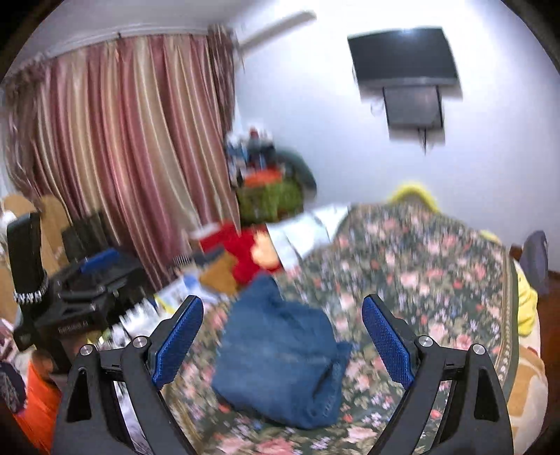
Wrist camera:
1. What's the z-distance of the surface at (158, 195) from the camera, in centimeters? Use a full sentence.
From the viewpoint of this photo, the surface at (158, 195) is 153.5 cm away.
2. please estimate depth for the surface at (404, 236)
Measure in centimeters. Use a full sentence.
The camera is separated from the surface at (404, 236) by 69.8 cm.
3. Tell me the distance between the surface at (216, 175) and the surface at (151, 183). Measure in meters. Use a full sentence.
The straight-line distance between the surface at (216, 175) and the surface at (151, 183) is 0.606 m.
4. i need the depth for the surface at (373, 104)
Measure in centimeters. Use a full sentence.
The estimated depth of the surface at (373, 104) from the camera is 125.8 cm.
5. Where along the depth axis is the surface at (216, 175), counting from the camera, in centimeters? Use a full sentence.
The range from the camera to the surface at (216, 175) is 184.8 cm.
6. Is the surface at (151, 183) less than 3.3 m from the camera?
yes
